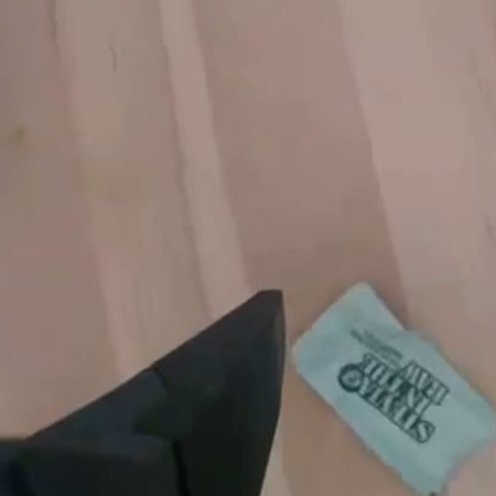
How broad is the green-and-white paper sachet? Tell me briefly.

Best guess: 3.4 centimeters.

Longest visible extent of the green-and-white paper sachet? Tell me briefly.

5.9 centimeters.

